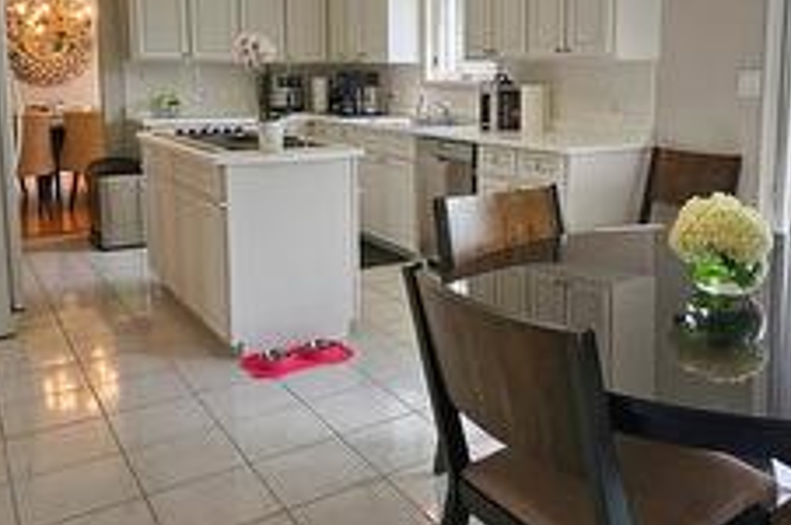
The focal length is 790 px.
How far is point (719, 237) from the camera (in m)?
1.603
